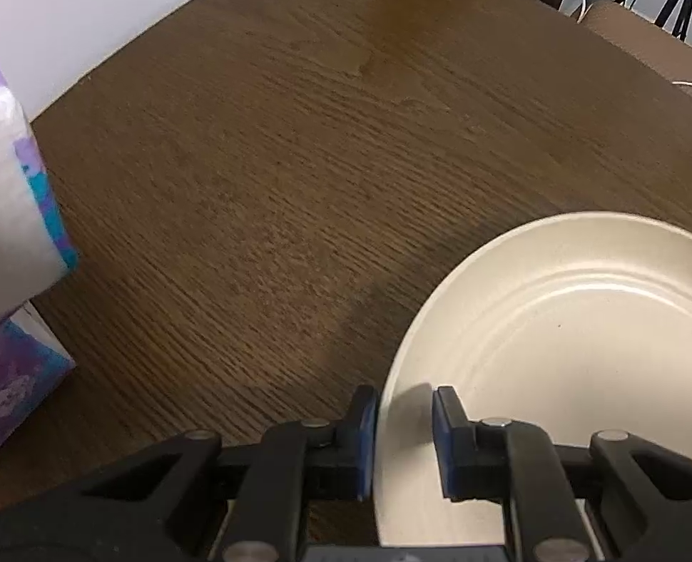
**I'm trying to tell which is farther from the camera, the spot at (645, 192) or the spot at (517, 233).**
The spot at (645, 192) is the farther one.

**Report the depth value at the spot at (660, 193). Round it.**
Maybe 23 cm.

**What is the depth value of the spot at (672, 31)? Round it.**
Somewhere near 110 cm.

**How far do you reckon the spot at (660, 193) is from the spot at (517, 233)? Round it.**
Best guess: 11 cm.

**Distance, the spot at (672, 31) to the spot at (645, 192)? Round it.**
It's about 127 cm.

